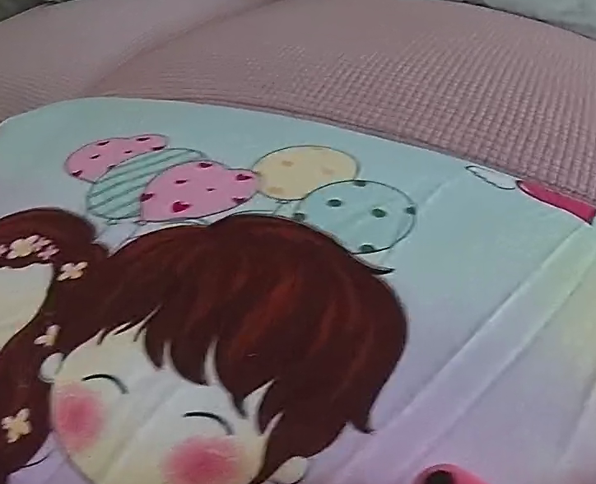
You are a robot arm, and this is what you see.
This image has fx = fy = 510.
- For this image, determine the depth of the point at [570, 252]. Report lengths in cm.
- 23.1 cm, roughly.
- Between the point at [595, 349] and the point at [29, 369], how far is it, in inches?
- ~9.4 in
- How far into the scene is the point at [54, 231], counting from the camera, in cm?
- The camera is 25.2 cm from the point at [54, 231].
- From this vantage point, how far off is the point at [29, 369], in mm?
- The depth is 188 mm.
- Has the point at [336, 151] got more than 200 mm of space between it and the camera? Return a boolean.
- true
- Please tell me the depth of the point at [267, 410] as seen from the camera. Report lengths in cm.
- I'd say 16.9 cm.
